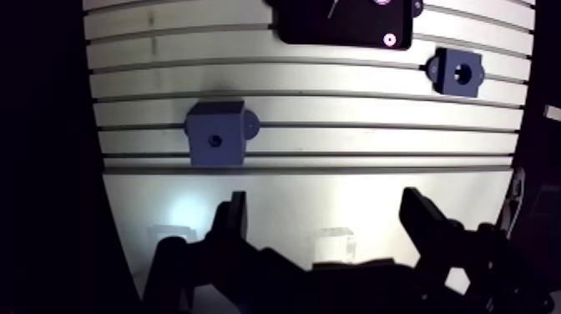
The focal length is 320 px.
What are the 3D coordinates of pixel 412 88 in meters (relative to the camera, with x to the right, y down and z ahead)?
(0.232, -0.115, 0.469)

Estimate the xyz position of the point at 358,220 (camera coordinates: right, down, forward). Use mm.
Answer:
(161, 107, 553)

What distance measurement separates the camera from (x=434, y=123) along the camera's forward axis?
491mm

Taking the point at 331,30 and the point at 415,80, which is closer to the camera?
the point at 331,30

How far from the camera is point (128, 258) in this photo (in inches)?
23.26

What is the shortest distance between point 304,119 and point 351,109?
0.246 ft

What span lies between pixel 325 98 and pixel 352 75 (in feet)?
0.181

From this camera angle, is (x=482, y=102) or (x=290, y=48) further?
(x=482, y=102)

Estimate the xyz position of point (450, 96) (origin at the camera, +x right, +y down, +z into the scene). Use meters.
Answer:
(0.309, -0.109, 0.474)

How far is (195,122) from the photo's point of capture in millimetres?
420

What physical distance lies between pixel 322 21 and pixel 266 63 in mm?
103

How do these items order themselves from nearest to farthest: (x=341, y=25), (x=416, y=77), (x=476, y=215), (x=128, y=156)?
1. (x=341, y=25)
2. (x=416, y=77)
3. (x=128, y=156)
4. (x=476, y=215)

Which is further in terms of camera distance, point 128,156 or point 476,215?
point 476,215

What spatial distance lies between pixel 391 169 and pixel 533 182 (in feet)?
1.240

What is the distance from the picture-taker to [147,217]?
1.806ft

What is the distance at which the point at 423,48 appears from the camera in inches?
17.42

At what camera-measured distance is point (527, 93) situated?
0.466 m

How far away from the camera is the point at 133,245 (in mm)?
578

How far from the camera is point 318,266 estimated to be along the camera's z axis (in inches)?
23.35

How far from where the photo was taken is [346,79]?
1.528 ft

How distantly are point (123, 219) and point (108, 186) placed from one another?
71mm

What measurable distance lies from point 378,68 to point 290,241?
1.102ft

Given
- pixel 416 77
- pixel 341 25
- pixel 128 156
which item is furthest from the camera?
pixel 128 156
